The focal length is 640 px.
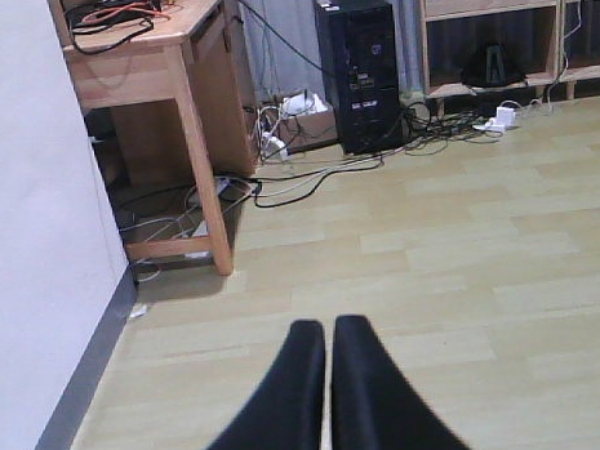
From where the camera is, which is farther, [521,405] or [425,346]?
[425,346]

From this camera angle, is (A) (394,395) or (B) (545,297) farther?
(B) (545,297)

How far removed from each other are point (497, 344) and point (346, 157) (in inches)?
52.23

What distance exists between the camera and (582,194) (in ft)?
6.840

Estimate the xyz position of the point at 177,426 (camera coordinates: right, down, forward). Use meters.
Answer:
(-0.265, 0.438, 1.427)

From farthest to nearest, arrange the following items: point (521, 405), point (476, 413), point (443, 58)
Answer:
1. point (443, 58)
2. point (476, 413)
3. point (521, 405)

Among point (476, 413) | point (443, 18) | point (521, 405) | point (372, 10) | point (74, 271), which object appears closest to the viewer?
point (521, 405)

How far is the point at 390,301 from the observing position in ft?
5.621

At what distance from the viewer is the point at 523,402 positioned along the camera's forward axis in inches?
47.68

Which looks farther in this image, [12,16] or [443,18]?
[443,18]

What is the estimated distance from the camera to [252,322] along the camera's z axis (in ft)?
5.648

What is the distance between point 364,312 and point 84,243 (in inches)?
28.66

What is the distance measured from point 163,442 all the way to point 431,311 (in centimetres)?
72.0

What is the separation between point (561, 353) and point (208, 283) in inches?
40.48

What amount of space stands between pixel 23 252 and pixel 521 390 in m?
1.020

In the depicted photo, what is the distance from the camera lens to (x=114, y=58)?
166.5 cm

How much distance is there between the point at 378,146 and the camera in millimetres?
2653

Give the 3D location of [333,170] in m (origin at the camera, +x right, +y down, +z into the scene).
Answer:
(0.136, -0.217, 2.558)

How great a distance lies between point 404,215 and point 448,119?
90.4 cm

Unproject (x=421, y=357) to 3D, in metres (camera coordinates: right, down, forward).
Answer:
(0.285, 0.312, 1.498)

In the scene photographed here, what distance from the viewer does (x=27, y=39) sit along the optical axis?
4.708ft

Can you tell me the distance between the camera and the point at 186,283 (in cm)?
195.1

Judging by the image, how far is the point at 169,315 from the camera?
181.1cm
